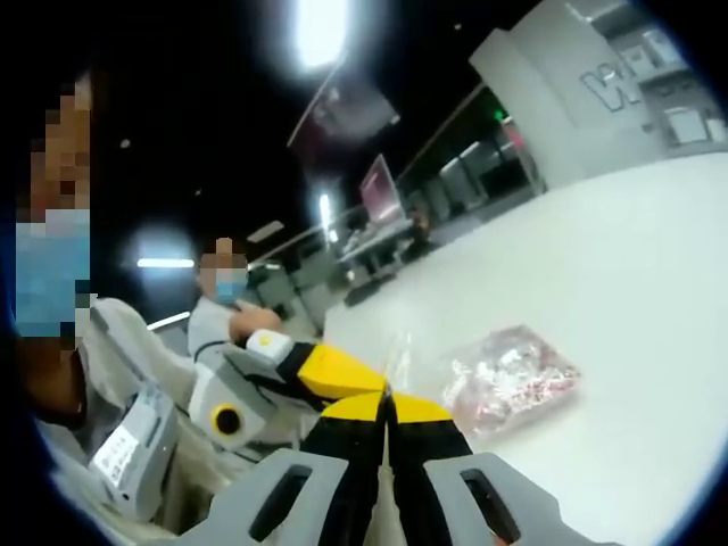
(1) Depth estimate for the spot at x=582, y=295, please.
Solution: Roughly 0.159 meters
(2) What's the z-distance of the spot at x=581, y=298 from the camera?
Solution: Roughly 0.156 meters
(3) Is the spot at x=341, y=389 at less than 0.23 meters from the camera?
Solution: Yes
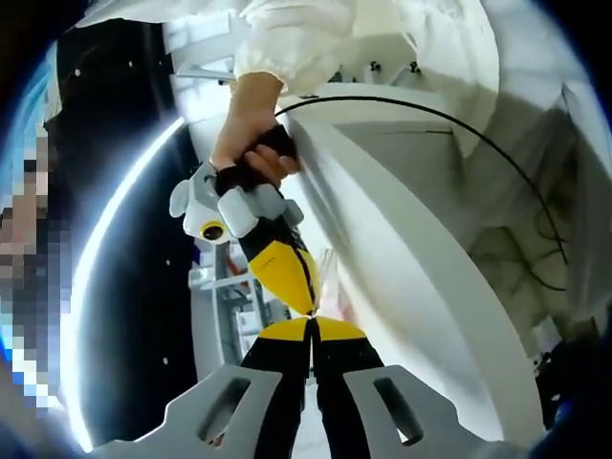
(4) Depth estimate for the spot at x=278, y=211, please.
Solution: Roughly 0.165 meters
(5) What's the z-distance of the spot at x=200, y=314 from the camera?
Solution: Roughly 2.945 meters
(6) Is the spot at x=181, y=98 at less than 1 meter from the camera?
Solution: No
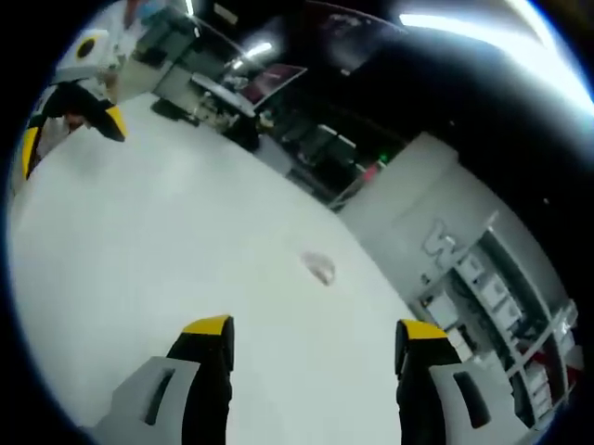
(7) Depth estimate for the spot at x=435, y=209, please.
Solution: Roughly 2.167 meters
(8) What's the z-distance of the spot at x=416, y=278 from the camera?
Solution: Roughly 2.077 meters
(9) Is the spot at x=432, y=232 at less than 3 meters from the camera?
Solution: Yes
